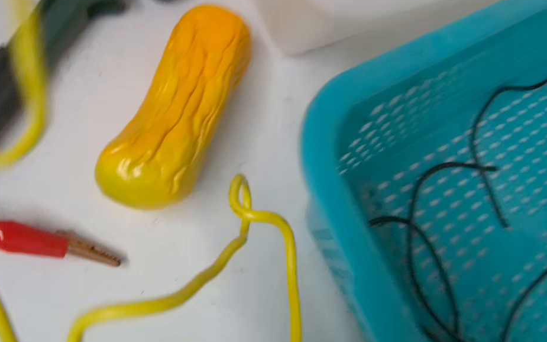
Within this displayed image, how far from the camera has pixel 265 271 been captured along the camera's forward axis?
23.1 centimetres

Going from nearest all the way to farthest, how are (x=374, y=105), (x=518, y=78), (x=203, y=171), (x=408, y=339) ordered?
1. (x=408, y=339)
2. (x=374, y=105)
3. (x=203, y=171)
4. (x=518, y=78)

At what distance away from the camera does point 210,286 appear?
220 millimetres

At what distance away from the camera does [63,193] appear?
209 millimetres

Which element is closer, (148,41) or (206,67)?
(206,67)

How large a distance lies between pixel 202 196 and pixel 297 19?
10.6cm

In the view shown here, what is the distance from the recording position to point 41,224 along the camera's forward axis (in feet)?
0.663

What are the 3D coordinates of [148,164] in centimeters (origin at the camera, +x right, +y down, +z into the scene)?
(-5.7, -0.3, 18.3)

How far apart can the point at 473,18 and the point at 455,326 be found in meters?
0.175

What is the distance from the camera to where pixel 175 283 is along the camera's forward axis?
21.5 cm

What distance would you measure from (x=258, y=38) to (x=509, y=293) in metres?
0.238

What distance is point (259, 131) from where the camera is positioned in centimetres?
25.2

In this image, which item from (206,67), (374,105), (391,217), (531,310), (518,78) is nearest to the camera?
(374,105)

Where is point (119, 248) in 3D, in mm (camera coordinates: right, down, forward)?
(-81, 38, 211)

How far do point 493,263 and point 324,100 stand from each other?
20.6cm

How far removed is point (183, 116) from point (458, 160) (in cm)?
20.5

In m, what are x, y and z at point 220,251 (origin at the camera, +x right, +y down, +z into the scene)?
(-0.030, 0.042, 0.226)

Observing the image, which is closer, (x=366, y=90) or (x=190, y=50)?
(x=366, y=90)

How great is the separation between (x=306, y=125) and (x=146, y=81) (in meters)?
0.133

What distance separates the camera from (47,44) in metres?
0.211

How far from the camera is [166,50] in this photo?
0.684ft

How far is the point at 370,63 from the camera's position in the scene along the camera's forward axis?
15.8 centimetres
